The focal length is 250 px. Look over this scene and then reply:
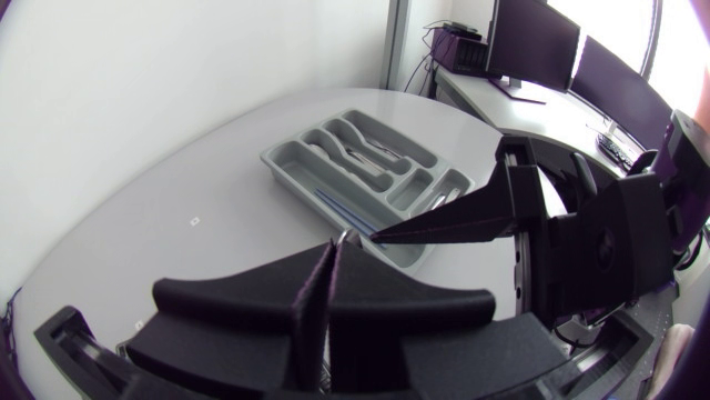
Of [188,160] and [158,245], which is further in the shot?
[188,160]

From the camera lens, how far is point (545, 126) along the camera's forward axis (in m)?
0.820

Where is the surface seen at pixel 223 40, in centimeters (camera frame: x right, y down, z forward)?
(-32.2, -37.4, 53.8)

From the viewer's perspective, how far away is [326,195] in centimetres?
48.6

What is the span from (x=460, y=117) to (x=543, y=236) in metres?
0.778

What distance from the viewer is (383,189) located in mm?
488

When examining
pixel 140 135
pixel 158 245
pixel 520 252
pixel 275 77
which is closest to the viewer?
pixel 520 252

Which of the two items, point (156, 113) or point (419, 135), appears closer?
point (156, 113)

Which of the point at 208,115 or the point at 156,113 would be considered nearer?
the point at 156,113

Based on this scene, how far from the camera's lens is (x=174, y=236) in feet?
1.288

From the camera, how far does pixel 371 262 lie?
74mm

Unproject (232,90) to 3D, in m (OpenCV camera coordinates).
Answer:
(-0.327, -0.264, 0.649)

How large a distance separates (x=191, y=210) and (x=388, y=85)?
77.3cm

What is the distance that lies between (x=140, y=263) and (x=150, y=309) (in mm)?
101

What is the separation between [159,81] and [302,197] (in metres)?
0.461

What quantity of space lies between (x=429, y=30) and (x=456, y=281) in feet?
4.589

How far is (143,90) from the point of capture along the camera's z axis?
429 mm

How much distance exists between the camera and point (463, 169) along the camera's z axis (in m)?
0.567

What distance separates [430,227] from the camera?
0.119 meters

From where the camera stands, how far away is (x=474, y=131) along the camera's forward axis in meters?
0.703

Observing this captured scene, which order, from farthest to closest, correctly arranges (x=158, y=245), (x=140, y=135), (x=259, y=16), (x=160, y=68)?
(x=259, y=16) > (x=140, y=135) > (x=160, y=68) > (x=158, y=245)

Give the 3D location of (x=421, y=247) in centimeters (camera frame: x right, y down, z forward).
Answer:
(12.4, 10.7, 38.7)

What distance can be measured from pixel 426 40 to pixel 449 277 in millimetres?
1482
